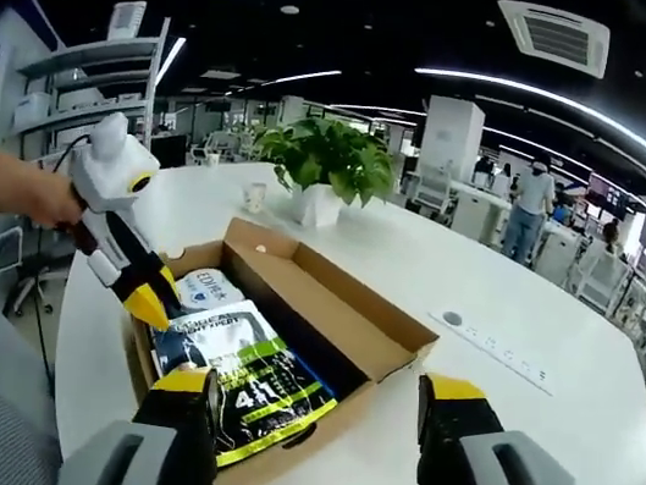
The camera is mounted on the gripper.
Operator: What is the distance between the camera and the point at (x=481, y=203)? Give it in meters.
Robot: Approx. 2.629 meters
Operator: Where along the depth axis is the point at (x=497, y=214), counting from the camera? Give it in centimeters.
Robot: Approx. 270.5 centimeters
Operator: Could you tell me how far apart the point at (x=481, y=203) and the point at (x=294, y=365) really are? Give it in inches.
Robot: Approx. 123.6 inches
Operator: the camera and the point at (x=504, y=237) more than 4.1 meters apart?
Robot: No
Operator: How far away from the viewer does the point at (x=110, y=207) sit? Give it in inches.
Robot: Approx. 7.0 inches
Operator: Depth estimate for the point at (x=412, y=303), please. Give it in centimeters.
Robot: Approx. 44.7 centimeters
